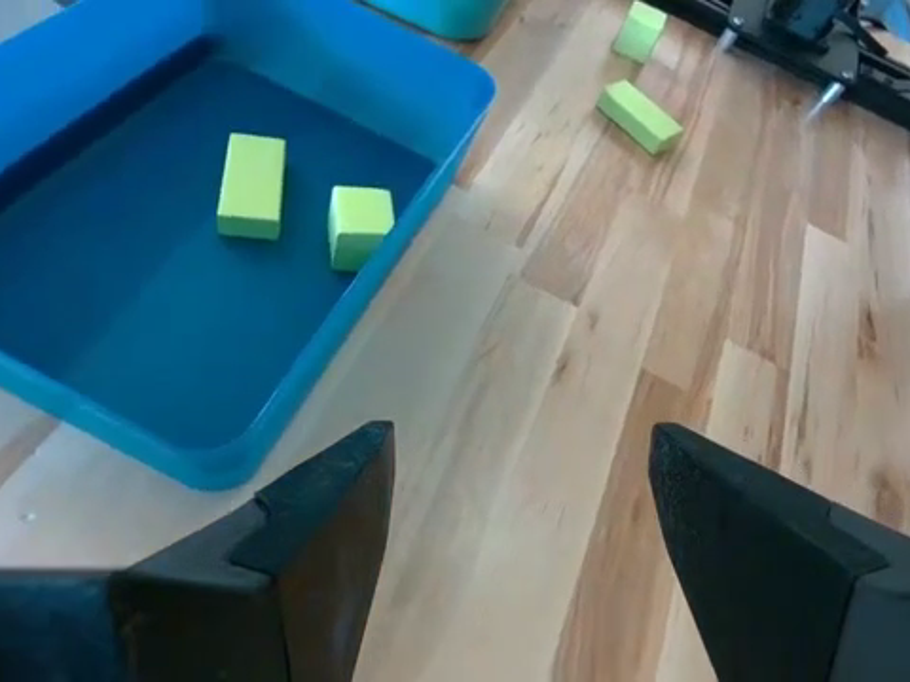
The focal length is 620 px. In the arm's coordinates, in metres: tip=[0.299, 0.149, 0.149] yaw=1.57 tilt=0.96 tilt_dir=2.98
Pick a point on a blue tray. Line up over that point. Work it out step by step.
Blue tray: pixel (54, 268)
Spot straight below the gripper: (408, 623)
Error right in the image ≈ -0.175 m
Error up in the image ≈ 0.141 m
Image right, in the arm's axes = (cos(yaw), sin(yaw)) = (cos(1.57), sin(1.57)) = (0.001, 1.000)
Image up, in the arm's axes = (-sin(yaw), cos(yaw)) = (-1.000, 0.001)
Move = error right * image right + error up * image up = -0.175 * (0.001, 1.000) + 0.141 * (-1.000, 0.001) = (-0.141, -0.175) m
Goal = tip + move = (0.299, 0.149) + (-0.141, -0.175) = (0.158, -0.026) m
Length of the move = sqrt((-0.141)^2 + (-0.175)^2) = 0.225 m
Already lined up (within 0.02 m)? 0.225 >= 0.02, so no
